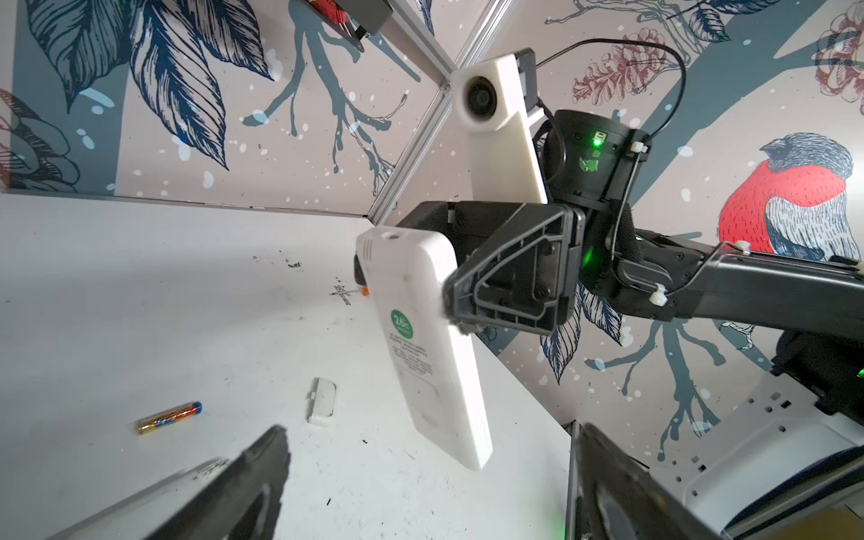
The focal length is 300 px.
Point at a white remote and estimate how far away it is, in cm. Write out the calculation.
Position in the image: (423, 345)
Edges: (397, 227), (474, 470)
Apparent span = sqrt((474 - 397)**2 + (470 - 227)**2) = 255 px
Actual span ~ 12.7 cm
Distance from the camera = focal length * actual span / apparent span = 300 * 12.7 / 255 = 14.9 cm
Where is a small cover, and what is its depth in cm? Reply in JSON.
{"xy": [322, 407], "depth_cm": 35.0}
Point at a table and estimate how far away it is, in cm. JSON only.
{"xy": [117, 304], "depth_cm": 30.8}
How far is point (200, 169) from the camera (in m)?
0.50
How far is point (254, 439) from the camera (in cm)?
29.3
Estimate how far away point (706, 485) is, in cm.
33.1
